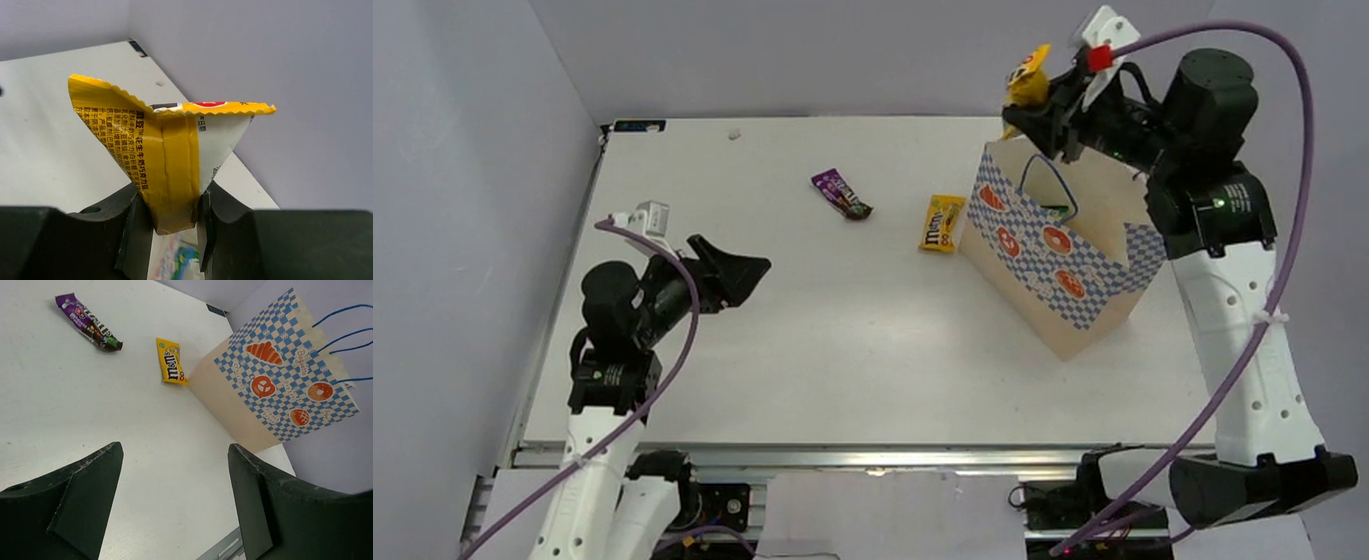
The distance from the surface at 295,37 to the held yellow packet near 163,152 is 21 inches.
Measured from the camera, the closer of the surface at 247,33 and the held yellow packet near 163,152 is the held yellow packet near 163,152.
The front-to-back separation from the surface at 350,93 back to the surface at 271,55 is 4 inches.
The 3D distance between the surface at 56,49 and the surface at 247,33 comes to 27 inches.
The camera depth at the surface at 231,262 is 2 inches.
The depth of the surface at 355,69 is 17 inches.
